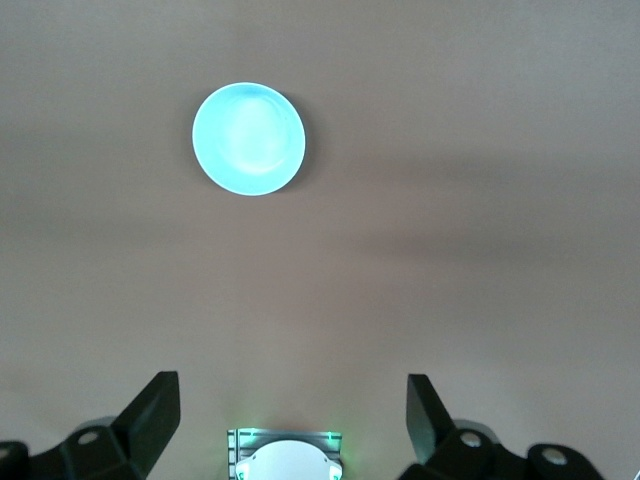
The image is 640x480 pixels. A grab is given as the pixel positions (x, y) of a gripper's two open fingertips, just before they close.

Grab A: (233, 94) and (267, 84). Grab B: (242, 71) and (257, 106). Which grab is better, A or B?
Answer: B

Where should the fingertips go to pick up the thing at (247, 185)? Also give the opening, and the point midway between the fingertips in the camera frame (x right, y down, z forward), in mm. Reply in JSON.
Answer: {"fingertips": [[273, 161], [294, 184]], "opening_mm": 37, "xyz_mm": [-46, -82, 465]}

